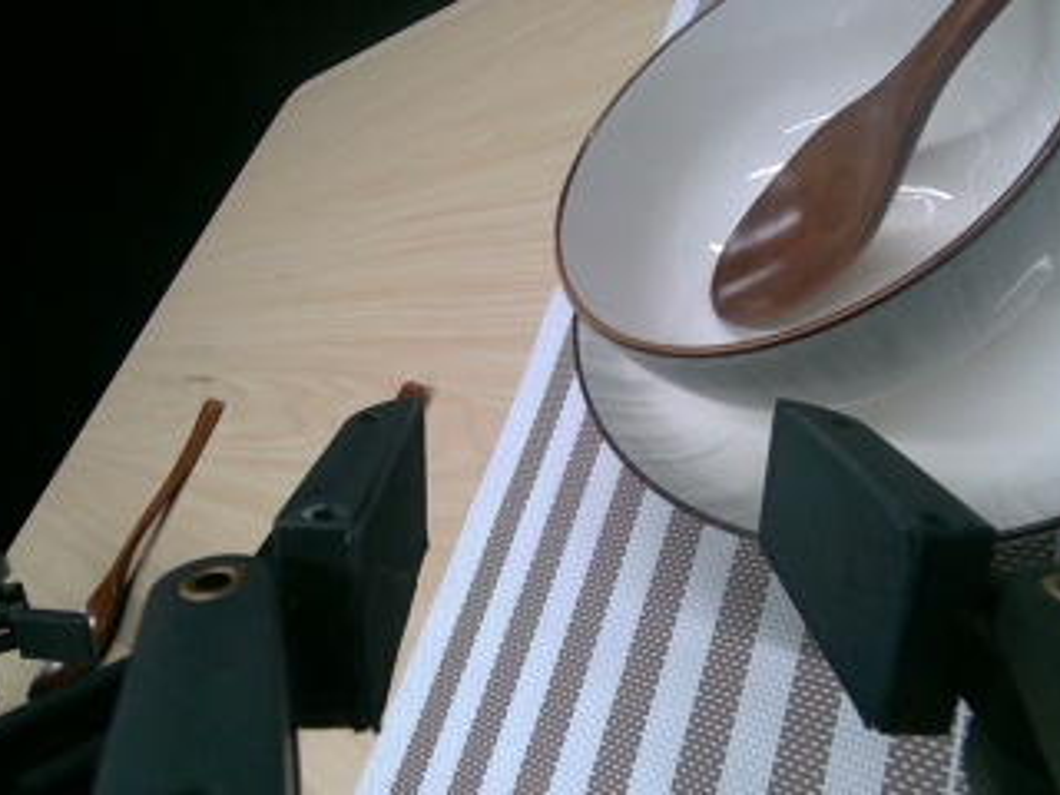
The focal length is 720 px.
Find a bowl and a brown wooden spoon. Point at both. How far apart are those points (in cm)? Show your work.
Bowl: at (766, 64), depth ≈ 19.2 cm
Brown wooden spoon: at (806, 226), depth ≈ 17.1 cm
Offset across the image ≈ 4.9 cm
Depth offset = 19.2 - 17.1 = 2.1 cm
Distance = sqrt(offset across the image^2 + depth offset^2) = sqrt(4.9^2 + 2.1^2) = 5.3 cm
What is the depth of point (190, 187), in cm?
119.8
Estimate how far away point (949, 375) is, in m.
0.17
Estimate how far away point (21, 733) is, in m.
0.06
